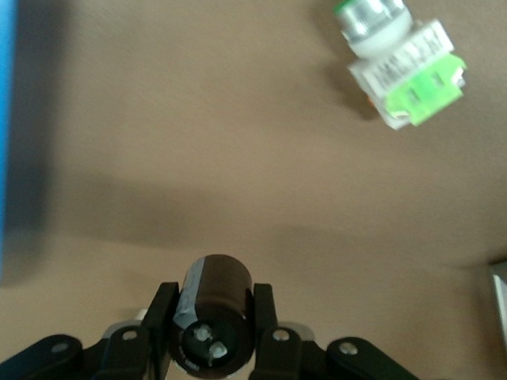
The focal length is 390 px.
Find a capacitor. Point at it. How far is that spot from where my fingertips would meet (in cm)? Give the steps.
Where the fingertips would meet: at (214, 320), depth ≈ 16.4 cm
Capacitor: at (212, 328), depth ≈ 13.2 cm
Ahead = object depth − fingertip depth = 13.2 − 16.4 = -3.2 cm
Right of the fingertips ≈ 0.1 cm
Down from the fingertips ≈ -0.9 cm
Distance = √(ahead² + right² + down²) = √((-3.2)² + 0.1² + (-0.9)²) = 3.3 cm
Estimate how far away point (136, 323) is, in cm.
12.9
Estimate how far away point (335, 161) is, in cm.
20.8
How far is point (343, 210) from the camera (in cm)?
21.7
